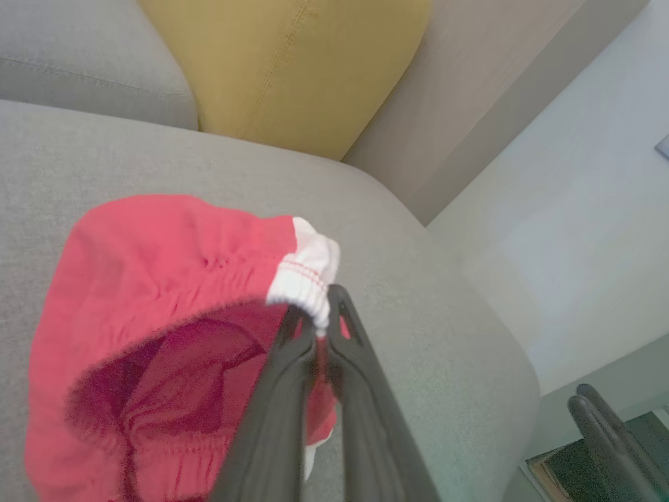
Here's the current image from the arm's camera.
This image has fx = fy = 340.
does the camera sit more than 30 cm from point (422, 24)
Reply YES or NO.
YES
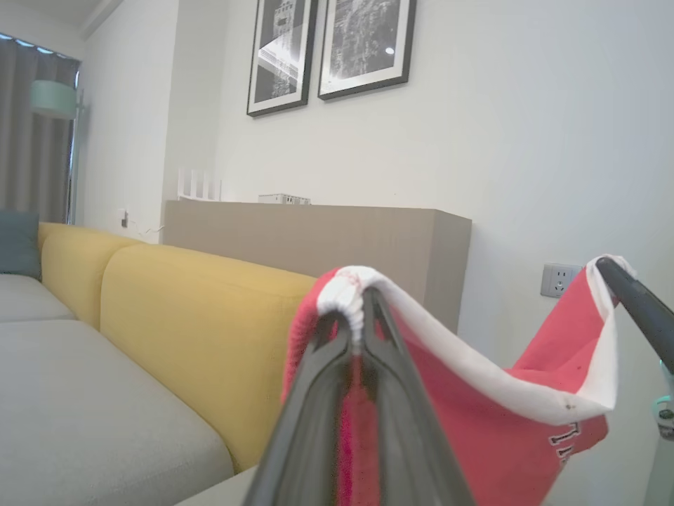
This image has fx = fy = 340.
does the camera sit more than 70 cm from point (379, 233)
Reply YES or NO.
YES
